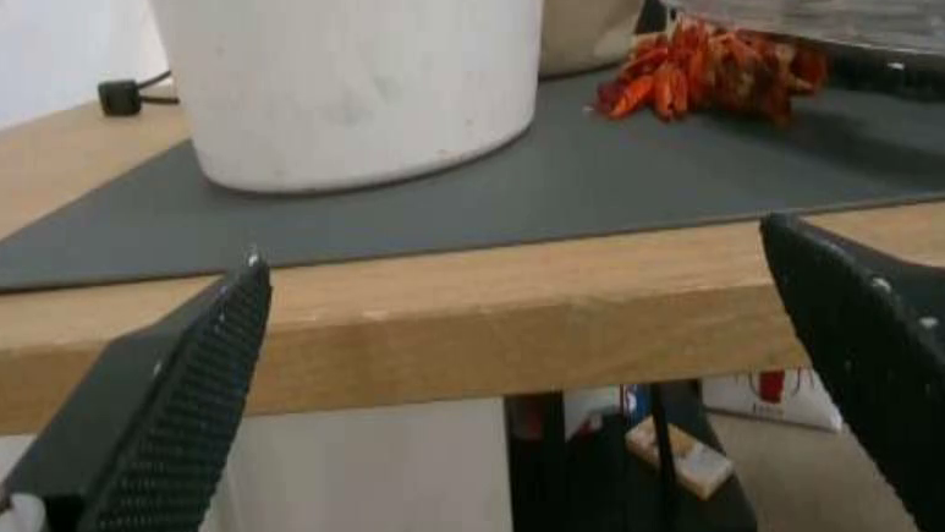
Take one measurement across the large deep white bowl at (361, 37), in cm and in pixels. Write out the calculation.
True size ≈ 18.3 cm
Edges: (167, 52), (541, 24)
Apparent size = √((541 − 167)² + (52 − 24)²) = 375 px
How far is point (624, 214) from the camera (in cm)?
19.6
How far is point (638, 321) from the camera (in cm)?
15.1
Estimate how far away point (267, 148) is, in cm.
26.7
